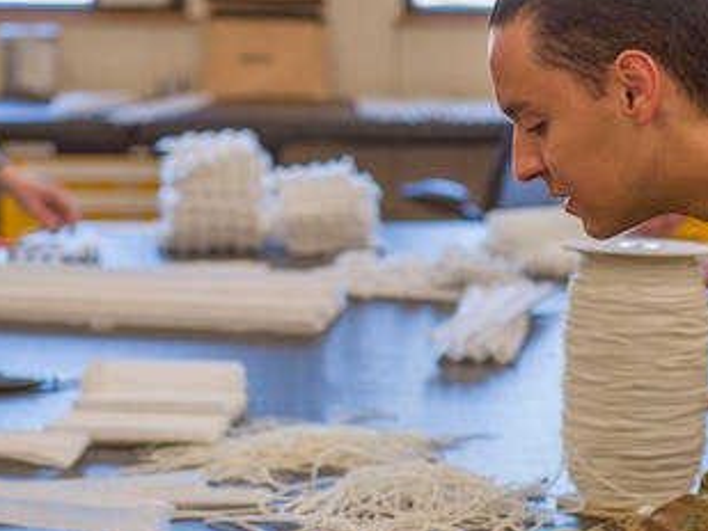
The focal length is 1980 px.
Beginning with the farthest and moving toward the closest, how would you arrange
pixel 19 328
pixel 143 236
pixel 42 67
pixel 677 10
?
1. pixel 42 67
2. pixel 143 236
3. pixel 19 328
4. pixel 677 10

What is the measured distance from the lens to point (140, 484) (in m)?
2.16

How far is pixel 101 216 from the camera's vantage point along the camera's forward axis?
529 centimetres

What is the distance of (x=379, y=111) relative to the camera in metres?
5.52

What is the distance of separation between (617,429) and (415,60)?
401 cm

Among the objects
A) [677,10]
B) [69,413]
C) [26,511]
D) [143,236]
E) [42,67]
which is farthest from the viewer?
[42,67]

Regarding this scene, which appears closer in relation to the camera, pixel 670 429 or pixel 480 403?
pixel 670 429

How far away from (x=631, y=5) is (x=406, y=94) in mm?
4625

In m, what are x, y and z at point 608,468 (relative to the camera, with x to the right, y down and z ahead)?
(0.27, 0.21, 2.08)

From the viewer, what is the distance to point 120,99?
221 inches

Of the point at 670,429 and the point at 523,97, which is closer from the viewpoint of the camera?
the point at 523,97

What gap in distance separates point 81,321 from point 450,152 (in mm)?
2353

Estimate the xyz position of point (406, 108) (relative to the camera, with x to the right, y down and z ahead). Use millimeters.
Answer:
(149, -443, 5584)

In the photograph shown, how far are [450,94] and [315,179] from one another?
2.20 metres

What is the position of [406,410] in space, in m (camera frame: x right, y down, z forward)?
(0.07, 0.19, 2.56)

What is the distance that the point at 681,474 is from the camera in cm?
210

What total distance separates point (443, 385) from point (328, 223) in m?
1.08

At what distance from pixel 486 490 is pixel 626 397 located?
0.18 metres

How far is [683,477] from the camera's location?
6.89ft

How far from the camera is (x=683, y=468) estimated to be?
210 cm

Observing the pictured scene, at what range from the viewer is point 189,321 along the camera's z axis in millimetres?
3164

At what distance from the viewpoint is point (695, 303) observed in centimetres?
208

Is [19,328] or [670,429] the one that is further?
[19,328]
